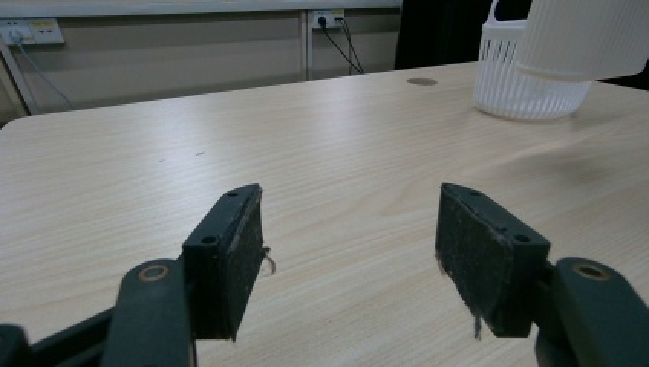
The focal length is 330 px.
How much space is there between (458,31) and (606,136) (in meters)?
1.215

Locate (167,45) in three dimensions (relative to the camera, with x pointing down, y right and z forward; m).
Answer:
(-0.574, -0.649, 1.365)

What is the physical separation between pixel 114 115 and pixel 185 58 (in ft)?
3.854

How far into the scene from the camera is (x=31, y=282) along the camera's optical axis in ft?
0.561

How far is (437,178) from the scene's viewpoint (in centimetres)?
26.7

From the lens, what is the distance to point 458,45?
4.626 feet

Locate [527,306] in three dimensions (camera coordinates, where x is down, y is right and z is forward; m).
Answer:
(0.026, 0.044, 0.071)

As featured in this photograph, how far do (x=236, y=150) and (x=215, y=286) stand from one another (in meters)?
0.253

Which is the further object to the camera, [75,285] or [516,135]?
[516,135]

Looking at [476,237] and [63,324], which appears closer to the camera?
[476,237]

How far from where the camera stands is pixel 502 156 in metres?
0.302

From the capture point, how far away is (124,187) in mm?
253

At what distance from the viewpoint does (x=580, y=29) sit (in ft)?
0.730

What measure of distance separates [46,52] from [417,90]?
54.57 inches

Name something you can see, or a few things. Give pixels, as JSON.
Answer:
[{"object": "white basket", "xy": [519, 81]}]

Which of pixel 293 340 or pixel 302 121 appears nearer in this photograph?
pixel 293 340

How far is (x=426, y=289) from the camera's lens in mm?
169

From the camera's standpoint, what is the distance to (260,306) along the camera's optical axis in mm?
160
